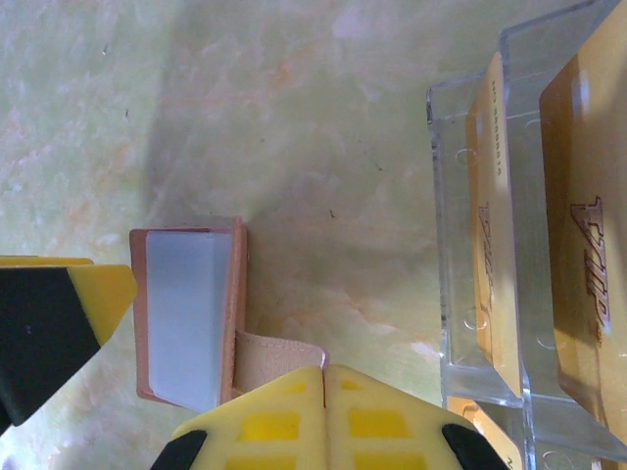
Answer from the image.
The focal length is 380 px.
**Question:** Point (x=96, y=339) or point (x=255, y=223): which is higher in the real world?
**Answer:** point (x=96, y=339)

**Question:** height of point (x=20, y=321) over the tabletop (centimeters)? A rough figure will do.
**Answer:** approximately 9 cm

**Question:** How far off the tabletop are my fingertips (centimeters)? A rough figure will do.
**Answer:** approximately 8 cm

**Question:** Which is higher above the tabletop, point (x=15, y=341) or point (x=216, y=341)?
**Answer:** point (x=15, y=341)

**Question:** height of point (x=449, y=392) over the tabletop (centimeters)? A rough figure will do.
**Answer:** approximately 0 cm

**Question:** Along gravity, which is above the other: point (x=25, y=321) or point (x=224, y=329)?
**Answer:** point (x=25, y=321)

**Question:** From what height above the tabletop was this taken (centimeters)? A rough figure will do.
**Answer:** approximately 16 cm

